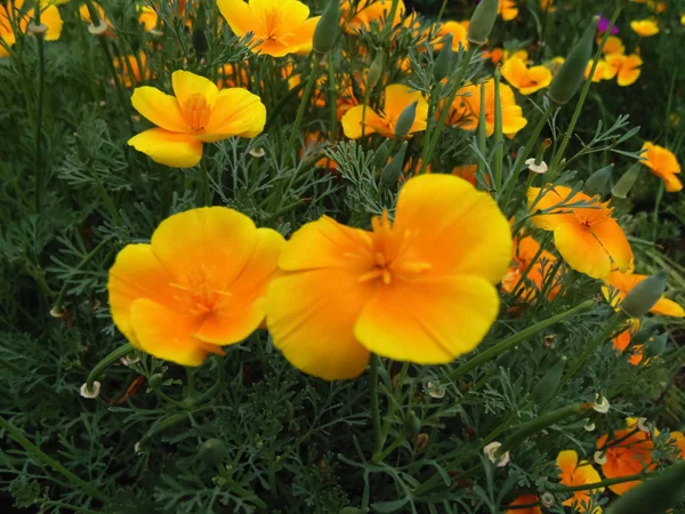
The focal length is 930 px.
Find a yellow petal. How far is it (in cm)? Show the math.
Location: (428, 319)
Endpoints: (354, 332), (498, 305)
Apparent size = sqrt((498 - 354)^2 + (332 - 305)^2) = 147 px
Actual size: about 3.5 cm
Distance = focal length * actual size / apparent size = 930 * 3.5 / 147 = 22.1 cm
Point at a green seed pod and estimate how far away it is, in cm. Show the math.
Location: (573, 67)
Endpoints: (555, 103), (597, 18)
Apparent size = sqrt((597 - 555)^2 + (103 - 18)^2) = 95 px
Actual size: about 2.8 cm
Distance = focal length * actual size / apparent size = 930 * 2.8 / 95 = 27.4 cm
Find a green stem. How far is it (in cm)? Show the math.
Location: (517, 339)
Endpoints: (450, 375), (594, 300)
Apparent size = sqrt((594 - 450)^2 + (375 - 300)^2) = 162 px
Actual size: about 4.7 cm
Distance = focal length * actual size / apparent size = 930 * 4.7 / 162 = 27.0 cm
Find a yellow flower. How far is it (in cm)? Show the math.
Location: (392, 282)
Endpoints: (273, 335), (508, 230)
Apparent size = sqrt((508 - 273)^2 + (335 - 230)^2) = 257 px
Actual size: about 6.5 cm
Distance = focal length * actual size / apparent size = 930 * 6.5 / 257 = 23.5 cm
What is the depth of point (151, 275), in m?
0.258
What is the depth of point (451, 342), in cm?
22.2
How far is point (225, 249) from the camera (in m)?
0.261
